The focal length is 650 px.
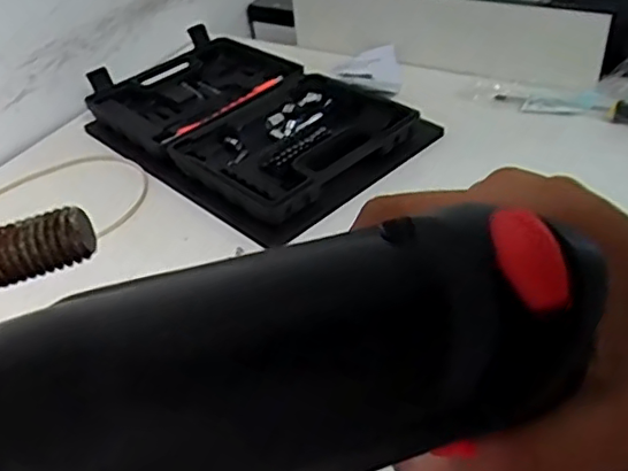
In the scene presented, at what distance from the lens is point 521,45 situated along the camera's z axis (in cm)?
72.2

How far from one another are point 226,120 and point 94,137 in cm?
17.6

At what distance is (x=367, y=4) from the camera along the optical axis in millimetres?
766

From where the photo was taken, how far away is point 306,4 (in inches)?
33.04

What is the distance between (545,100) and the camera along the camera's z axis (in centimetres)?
70.3

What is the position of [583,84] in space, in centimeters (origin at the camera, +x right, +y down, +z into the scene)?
(30.3, -17.0, 73.3)

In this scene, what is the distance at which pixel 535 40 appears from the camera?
71.4 cm

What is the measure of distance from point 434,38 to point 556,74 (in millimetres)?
143

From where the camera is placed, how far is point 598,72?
0.729 metres

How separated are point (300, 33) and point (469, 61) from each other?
0.248m

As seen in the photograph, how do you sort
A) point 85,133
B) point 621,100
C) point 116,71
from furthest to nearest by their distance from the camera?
point 116,71 → point 85,133 → point 621,100

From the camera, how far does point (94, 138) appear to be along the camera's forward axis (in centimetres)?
75.5

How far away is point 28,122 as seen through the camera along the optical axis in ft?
2.372

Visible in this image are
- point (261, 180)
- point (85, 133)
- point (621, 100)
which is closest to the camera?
point (261, 180)

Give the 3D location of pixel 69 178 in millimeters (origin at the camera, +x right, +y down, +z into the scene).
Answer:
(-252, -59, 673)

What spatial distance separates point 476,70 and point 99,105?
442 millimetres

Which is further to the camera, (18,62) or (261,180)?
(18,62)

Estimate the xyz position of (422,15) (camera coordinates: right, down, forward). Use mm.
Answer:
(131, -265, 784)

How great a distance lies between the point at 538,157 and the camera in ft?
2.262

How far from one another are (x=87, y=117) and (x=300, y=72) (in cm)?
25.6

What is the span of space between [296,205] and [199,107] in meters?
0.249

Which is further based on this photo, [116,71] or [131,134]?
[116,71]

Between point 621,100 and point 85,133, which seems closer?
point 621,100
